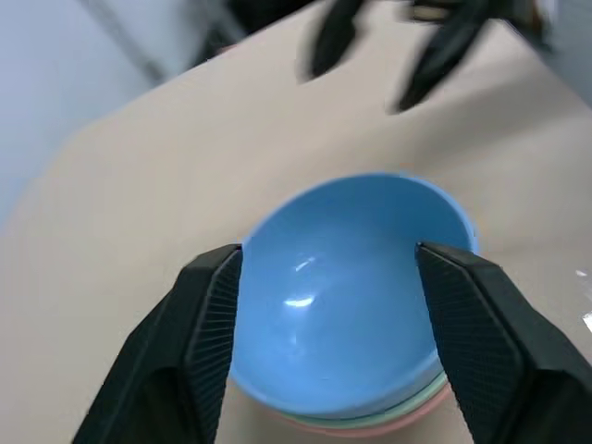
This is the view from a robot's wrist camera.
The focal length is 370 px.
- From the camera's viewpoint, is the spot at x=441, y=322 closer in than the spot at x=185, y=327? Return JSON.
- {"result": false}
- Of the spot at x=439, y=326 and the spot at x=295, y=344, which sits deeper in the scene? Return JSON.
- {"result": "spot at x=295, y=344"}
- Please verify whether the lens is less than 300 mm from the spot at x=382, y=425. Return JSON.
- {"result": true}
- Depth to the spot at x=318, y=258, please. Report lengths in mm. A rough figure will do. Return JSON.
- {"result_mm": 246}
